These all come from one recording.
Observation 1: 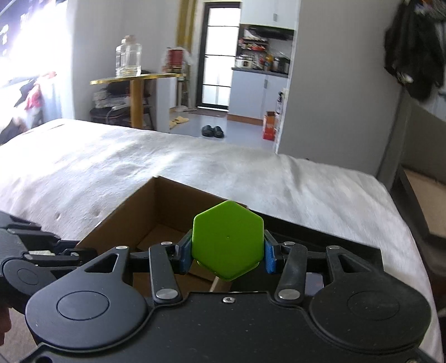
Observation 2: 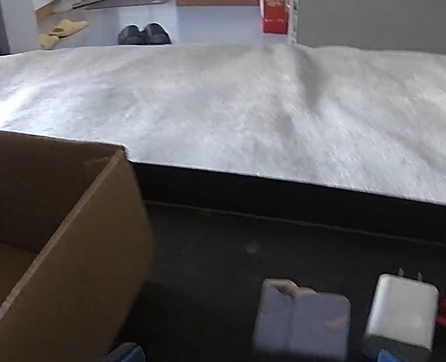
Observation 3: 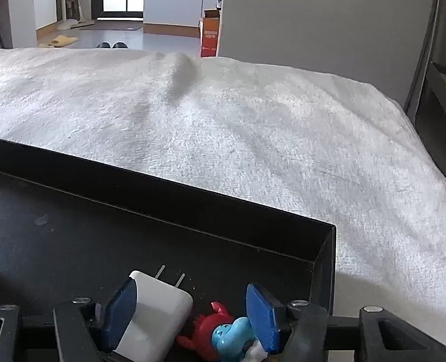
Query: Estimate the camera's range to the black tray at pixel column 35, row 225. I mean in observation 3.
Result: Around 199 mm.
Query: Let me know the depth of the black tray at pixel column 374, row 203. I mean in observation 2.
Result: I'd say 300 mm.
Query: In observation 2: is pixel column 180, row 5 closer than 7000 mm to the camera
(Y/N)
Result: Y
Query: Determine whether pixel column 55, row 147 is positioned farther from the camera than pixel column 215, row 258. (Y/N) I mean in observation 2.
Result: N
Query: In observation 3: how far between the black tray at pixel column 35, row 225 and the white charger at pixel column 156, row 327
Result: The distance is about 118 mm.
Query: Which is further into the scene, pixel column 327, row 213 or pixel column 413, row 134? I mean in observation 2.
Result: That's pixel column 413, row 134.
